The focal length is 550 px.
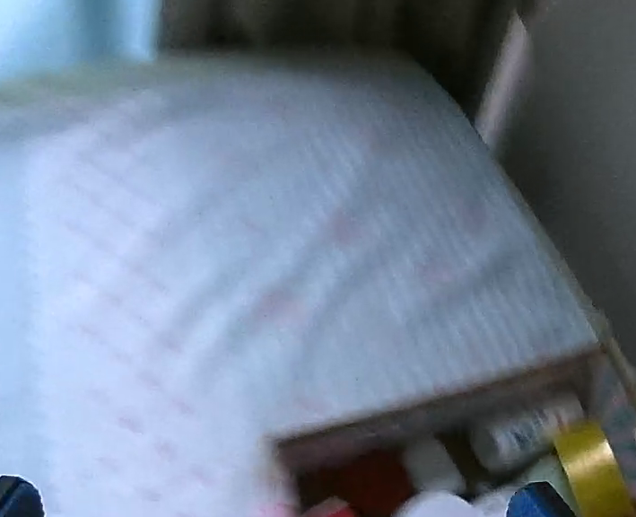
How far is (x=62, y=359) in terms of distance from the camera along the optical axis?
43.9 centimetres

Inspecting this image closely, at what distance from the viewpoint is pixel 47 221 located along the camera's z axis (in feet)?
1.706

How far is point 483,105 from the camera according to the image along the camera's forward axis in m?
0.925

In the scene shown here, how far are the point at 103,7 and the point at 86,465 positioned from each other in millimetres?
764

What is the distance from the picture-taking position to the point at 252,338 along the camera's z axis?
0.485 meters

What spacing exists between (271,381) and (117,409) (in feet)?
0.439

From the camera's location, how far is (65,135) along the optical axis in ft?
1.934

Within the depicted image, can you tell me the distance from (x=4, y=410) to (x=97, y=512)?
0.122 meters

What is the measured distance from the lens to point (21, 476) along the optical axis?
37.3cm

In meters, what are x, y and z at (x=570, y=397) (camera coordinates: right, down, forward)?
(0.233, 0.119, 0.458)

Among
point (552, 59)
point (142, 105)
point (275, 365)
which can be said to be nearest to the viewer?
point (275, 365)

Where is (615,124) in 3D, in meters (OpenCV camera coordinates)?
(0.425, -0.202, 0.698)

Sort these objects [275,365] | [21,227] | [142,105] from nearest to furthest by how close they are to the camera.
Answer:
[275,365]
[21,227]
[142,105]

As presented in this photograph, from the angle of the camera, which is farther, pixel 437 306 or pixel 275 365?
pixel 437 306

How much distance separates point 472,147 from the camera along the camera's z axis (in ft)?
2.318

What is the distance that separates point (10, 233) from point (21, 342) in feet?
0.421

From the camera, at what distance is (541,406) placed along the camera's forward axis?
443mm

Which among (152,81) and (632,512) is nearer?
(632,512)

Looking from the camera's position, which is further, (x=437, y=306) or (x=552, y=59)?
(x=552, y=59)

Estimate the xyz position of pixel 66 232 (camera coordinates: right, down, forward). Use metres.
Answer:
(-0.250, -0.032, 0.517)

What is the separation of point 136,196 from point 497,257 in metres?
0.395

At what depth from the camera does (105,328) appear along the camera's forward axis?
0.464 metres

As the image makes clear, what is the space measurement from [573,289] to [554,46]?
410 millimetres
